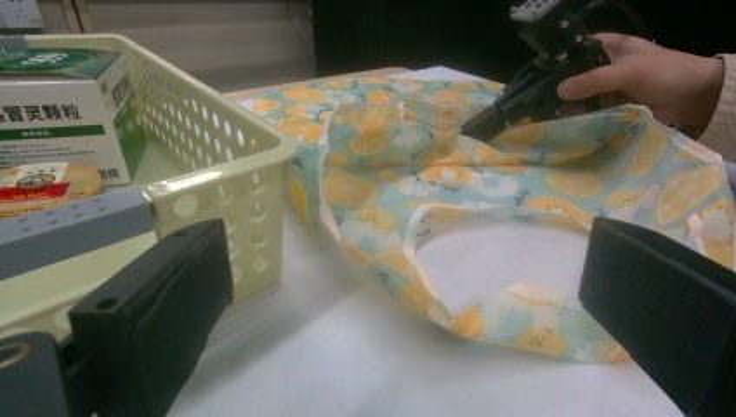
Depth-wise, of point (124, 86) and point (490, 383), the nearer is point (490, 383).
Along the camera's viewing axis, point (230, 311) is 19.0 centimetres out.
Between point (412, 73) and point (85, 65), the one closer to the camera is point (85, 65).
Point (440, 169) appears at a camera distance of 32.8 centimetres.
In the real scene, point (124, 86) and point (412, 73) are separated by 45.9 centimetres, point to point.
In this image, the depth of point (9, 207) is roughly 20.3 centimetres.
